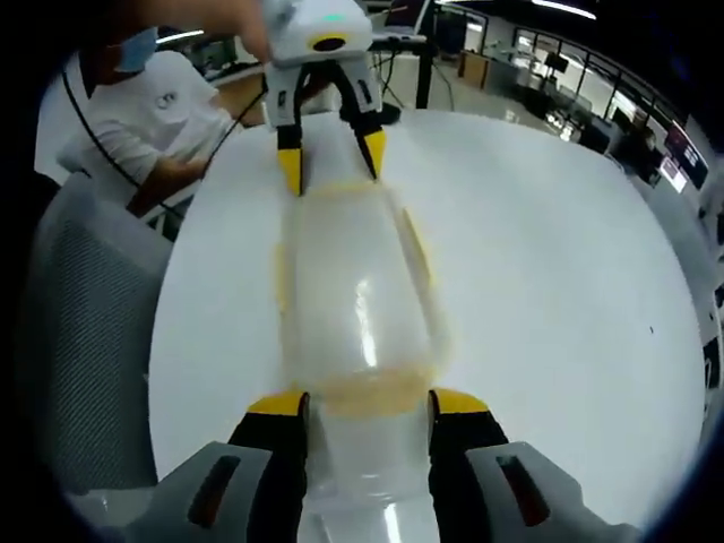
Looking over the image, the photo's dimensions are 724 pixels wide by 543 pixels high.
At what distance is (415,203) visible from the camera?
0.741ft

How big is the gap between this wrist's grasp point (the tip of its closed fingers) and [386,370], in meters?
0.022

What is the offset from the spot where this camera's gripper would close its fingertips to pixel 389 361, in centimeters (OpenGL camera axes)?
(0.5, 0.1, -2.5)

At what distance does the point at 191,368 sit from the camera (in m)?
0.144

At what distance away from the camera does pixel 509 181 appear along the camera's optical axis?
0.256 m

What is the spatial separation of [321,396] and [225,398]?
73 mm

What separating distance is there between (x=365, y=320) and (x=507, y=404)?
0.403ft

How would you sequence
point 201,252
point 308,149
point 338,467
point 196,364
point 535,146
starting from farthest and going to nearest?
1. point 535,146
2. point 308,149
3. point 201,252
4. point 196,364
5. point 338,467

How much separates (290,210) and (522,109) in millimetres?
4619

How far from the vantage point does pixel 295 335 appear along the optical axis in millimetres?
162

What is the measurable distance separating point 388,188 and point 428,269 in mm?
103

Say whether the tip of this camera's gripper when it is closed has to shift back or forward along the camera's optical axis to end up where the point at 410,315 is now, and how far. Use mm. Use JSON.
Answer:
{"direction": "forward", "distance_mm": 41}

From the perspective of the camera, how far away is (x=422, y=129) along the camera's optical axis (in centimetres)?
31.7

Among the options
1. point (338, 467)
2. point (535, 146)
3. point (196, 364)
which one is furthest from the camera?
point (535, 146)

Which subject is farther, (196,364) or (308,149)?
(308,149)

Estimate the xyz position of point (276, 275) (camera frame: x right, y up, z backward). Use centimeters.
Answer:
(-7.1, 0.3, -18.5)

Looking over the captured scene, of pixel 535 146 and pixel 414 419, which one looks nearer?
pixel 414 419

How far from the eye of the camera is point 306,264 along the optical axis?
0.191 meters

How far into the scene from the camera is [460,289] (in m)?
0.179

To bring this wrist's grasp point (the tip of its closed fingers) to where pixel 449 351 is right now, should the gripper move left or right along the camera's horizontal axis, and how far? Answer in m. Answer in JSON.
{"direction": "right", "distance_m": 0.048}

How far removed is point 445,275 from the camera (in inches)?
7.27

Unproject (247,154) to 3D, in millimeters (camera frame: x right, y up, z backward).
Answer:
(-173, 184, -288)

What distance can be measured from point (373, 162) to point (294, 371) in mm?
192

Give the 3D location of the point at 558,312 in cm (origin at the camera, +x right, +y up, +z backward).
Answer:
(17.7, -3.1, -16.5)

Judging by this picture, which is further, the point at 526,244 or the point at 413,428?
the point at 526,244

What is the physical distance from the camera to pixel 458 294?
0.176m

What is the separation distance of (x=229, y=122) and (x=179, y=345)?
0.648 metres
